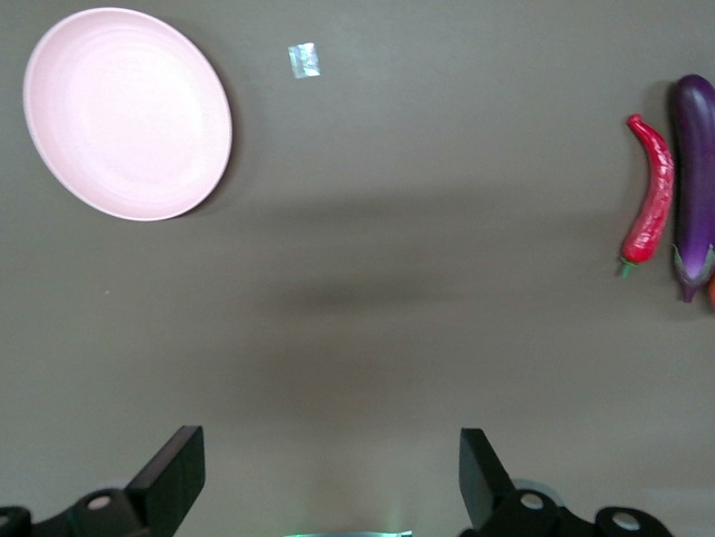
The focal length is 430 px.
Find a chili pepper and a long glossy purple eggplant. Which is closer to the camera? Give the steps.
Chili pepper: at (641, 241), depth ≈ 47.0 cm
Long glossy purple eggplant: at (694, 94), depth ≈ 41.8 cm
Compare the depths: 41.8 < 47.0
Closer to the camera: long glossy purple eggplant
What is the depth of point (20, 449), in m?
0.58
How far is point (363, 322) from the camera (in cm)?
52.3
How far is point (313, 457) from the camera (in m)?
0.59
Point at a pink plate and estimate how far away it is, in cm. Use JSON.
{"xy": [127, 114], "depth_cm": 43.8}
